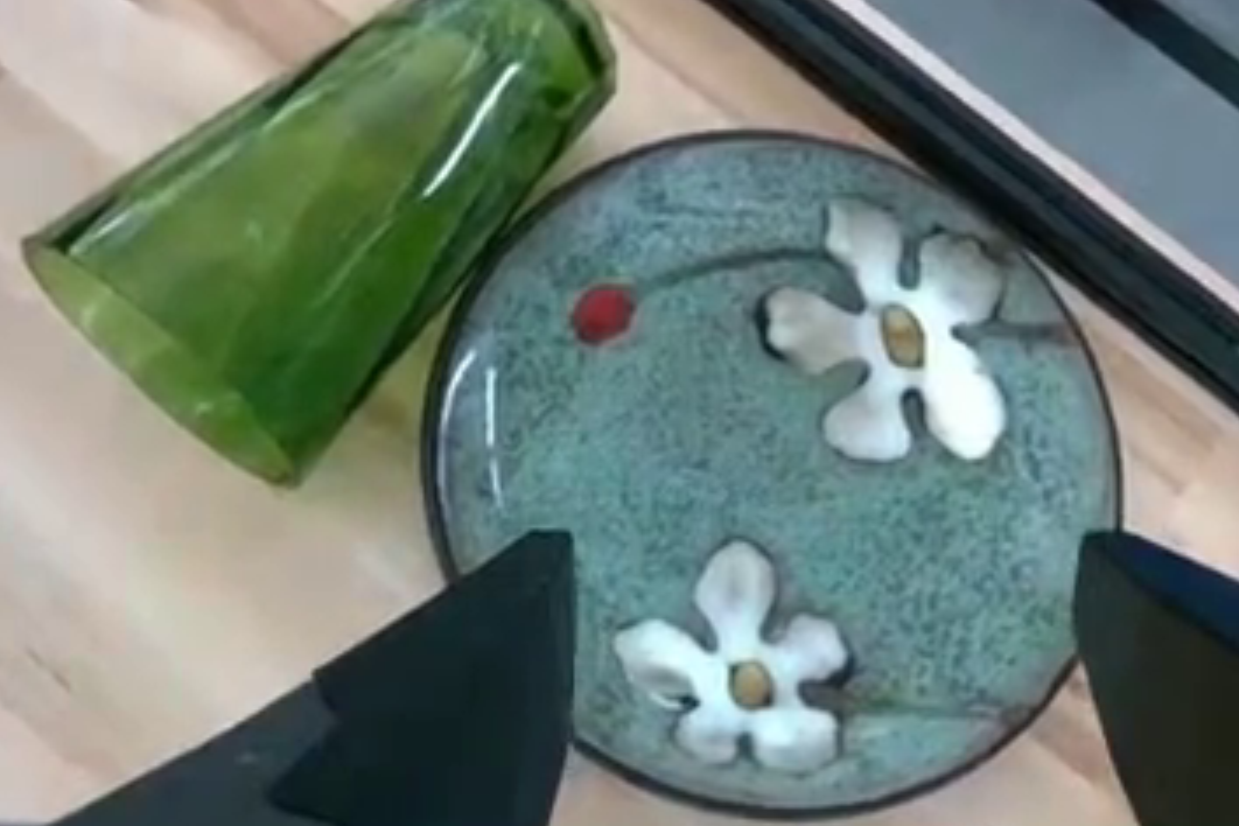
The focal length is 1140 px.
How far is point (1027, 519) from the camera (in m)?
0.36
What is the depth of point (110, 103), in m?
0.37
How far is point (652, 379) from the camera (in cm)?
35.7
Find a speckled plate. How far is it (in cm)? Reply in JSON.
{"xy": [621, 435], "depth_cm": 34.9}
